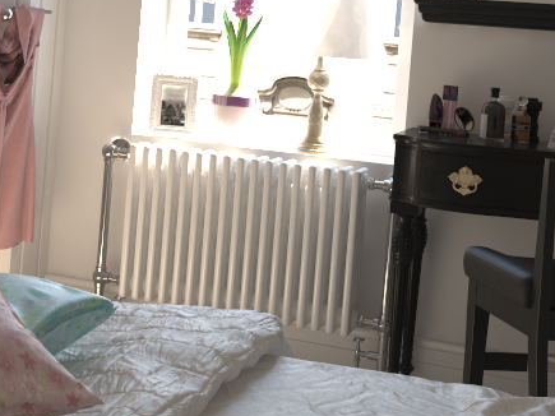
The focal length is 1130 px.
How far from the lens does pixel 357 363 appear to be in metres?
3.73

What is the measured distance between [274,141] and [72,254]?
837 millimetres

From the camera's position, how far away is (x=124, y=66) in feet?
12.9

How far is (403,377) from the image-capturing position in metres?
2.16

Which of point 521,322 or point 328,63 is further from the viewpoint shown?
point 328,63

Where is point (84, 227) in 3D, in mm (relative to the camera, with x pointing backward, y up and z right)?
(-4046, -73, -689)

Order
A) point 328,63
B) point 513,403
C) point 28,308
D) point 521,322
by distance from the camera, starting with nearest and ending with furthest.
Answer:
point 28,308, point 513,403, point 521,322, point 328,63

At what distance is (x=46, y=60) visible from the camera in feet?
12.7

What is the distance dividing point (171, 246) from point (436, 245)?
34.1 inches

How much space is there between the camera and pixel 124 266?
151 inches

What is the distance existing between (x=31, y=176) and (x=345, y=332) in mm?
1150

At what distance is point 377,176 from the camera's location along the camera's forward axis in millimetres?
3739

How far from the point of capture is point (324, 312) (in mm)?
3717

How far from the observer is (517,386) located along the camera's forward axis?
3692 mm

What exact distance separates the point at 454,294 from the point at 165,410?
7.06 feet

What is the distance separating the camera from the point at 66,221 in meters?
4.06

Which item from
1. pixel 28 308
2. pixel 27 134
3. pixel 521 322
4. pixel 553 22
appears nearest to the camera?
pixel 28 308

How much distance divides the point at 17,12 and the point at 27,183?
58 cm

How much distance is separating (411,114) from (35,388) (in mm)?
2313

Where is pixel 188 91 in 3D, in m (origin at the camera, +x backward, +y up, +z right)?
(-3.97, 0.41, -0.31)

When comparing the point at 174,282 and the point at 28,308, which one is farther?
the point at 174,282

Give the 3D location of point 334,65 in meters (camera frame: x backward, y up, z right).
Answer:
(-3.99, 0.50, 0.20)

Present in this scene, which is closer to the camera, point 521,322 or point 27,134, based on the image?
point 521,322
